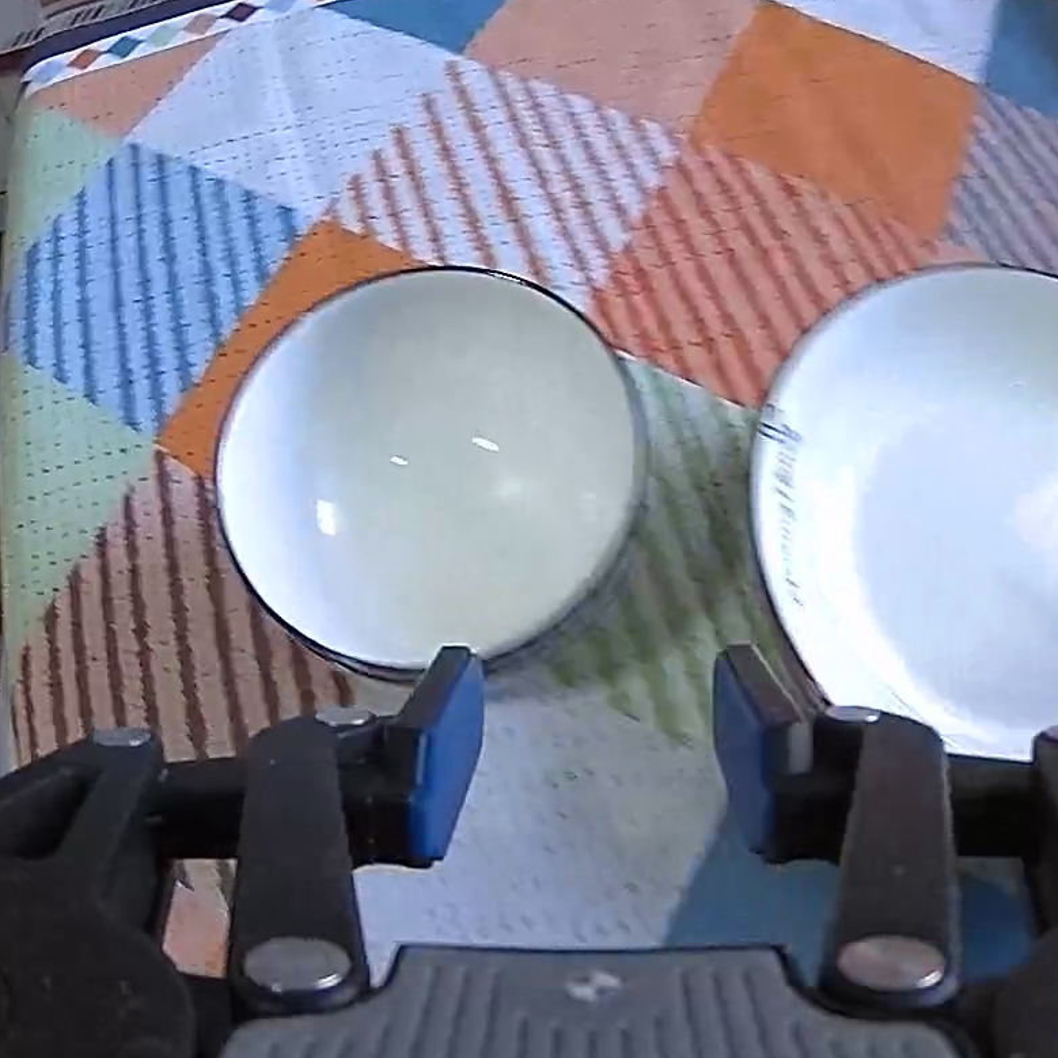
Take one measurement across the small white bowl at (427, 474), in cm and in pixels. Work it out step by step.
Real size ≈ 12.0 cm
Edges: (219, 511), (642, 426)
Size in the image = √((642 - 219)² + (511 - 426)²) = 431 px
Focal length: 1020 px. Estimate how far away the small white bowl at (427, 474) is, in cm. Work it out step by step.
Distance from the camera = focal length · real size / size in the image = 1020 · 12.0 / 431 = 28.4 cm
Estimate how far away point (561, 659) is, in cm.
33.0
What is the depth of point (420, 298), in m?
0.300
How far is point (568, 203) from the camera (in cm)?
43.0
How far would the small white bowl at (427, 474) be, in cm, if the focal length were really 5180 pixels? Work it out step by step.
Distance from the camera = focal length · real size / size in the image = 5180 · 12.0 / 431 = 144.2 cm
